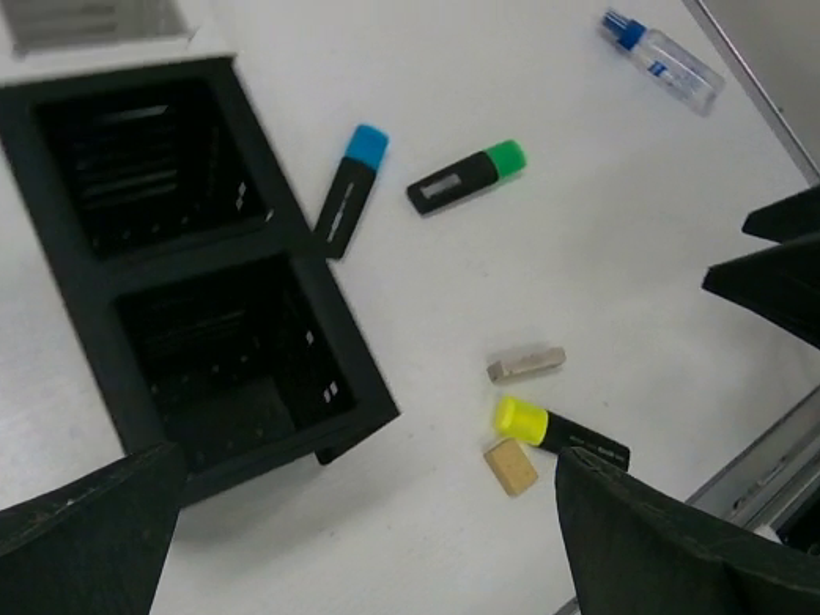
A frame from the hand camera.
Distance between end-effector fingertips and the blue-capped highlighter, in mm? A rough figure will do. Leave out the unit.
333
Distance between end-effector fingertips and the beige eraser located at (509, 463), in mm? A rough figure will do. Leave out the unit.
270
